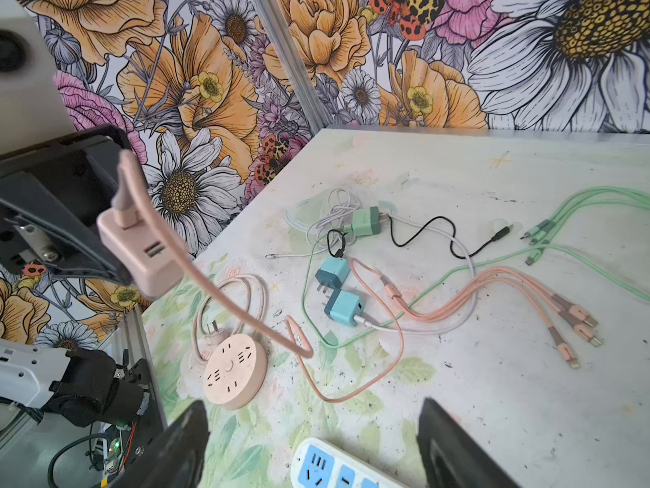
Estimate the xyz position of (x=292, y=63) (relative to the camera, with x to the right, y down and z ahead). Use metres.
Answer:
(-0.092, -0.465, 0.776)

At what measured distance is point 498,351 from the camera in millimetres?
295

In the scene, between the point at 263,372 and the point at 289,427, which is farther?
the point at 263,372

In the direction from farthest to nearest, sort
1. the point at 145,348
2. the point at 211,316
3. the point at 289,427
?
the point at 145,348 → the point at 211,316 → the point at 289,427

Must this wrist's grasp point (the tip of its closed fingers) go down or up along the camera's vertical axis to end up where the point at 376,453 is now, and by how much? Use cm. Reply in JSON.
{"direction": "down", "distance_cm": 15.4}

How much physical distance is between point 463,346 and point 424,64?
489 mm

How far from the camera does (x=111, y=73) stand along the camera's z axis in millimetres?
554

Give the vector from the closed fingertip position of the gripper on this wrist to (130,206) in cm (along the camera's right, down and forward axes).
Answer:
(-8.7, -7.2, 3.5)

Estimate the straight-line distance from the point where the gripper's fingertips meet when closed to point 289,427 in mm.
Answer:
299

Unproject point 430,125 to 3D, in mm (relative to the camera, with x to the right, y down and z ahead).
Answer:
(233, -245, 633)

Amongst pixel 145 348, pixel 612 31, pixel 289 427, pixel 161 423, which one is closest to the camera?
pixel 289 427

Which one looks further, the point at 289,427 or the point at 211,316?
the point at 211,316

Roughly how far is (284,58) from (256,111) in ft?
0.504

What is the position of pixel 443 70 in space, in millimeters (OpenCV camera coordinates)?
(217, -296, 528)

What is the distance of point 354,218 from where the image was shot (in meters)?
0.482

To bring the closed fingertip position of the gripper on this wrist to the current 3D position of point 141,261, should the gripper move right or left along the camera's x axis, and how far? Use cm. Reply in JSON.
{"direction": "left", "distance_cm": 8.6}

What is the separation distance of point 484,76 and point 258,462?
2.130 feet

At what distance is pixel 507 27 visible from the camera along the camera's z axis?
0.424 m

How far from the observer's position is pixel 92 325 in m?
0.655

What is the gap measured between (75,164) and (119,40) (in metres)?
0.568

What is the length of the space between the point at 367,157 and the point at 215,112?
40.4 centimetres

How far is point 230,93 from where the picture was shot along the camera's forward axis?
2.332 ft

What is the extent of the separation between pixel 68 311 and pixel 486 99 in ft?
3.230

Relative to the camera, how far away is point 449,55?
0.505 meters

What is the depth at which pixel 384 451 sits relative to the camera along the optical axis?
282mm

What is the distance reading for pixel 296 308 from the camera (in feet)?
1.491

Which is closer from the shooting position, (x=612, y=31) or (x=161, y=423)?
(x=612, y=31)
